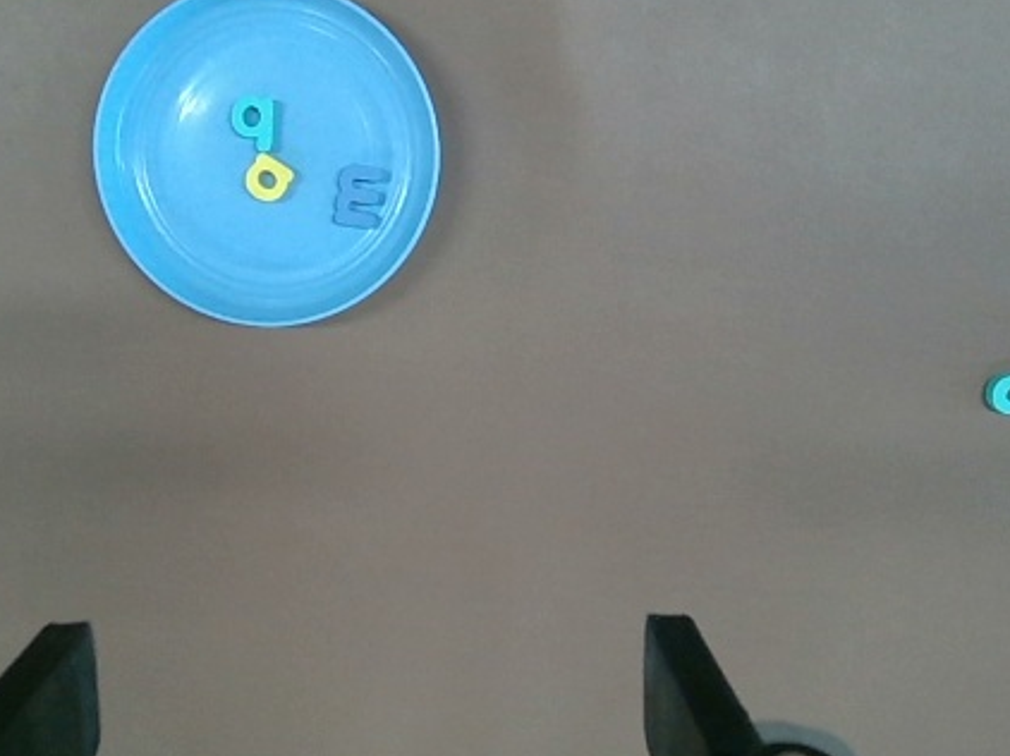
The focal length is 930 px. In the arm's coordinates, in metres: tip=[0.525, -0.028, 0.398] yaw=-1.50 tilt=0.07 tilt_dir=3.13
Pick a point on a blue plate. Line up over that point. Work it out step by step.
Blue plate: pixel (178, 228)
Spot straight below the gripper: (420, 285)
Offset right in the image ≈ -0.144 m
Offset up in the image ≈ 0.038 m
Image right, in the arm's axes = (cos(yaw), sin(yaw)) = (cos(-1.50), sin(-1.50)) = (0.071, -0.997)
Image up, in the arm's axes = (-sin(yaw), cos(yaw)) = (0.997, 0.071)
Move = offset right × image right + offset up × image up = -0.144 × (0.071, -0.997) + 0.038 × (0.997, 0.071) = (0.028, 0.146) m
Target = tip + move = (0.525, -0.028) + (0.028, 0.146) = (0.553, 0.118) m
Length of the move = √(0.028² + 0.146²) = 0.149 m
Lined up already (within 0.02 m)? 0.149 ≥ 0.02, so no
